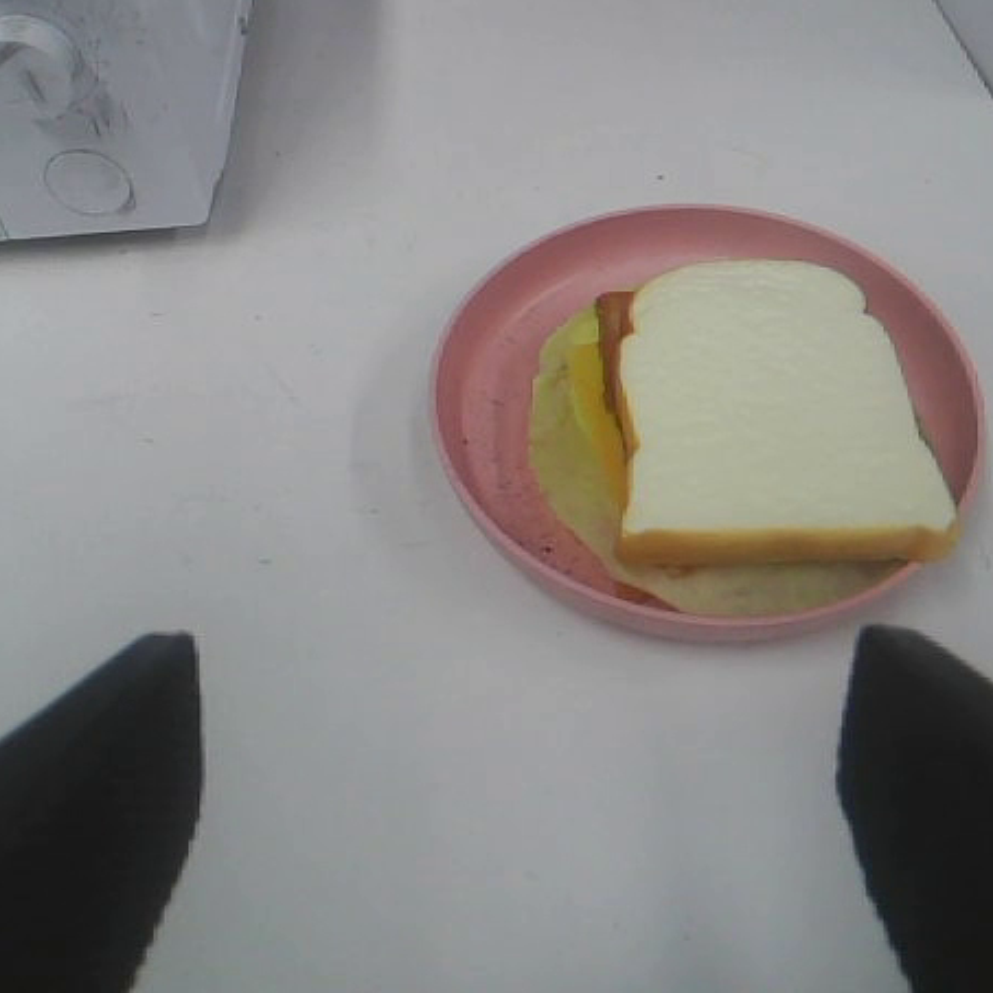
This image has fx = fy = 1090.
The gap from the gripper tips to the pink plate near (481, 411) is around 33 cm.
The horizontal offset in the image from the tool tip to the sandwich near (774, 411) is 9 cm right.
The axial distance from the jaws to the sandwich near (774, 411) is 26 cm.
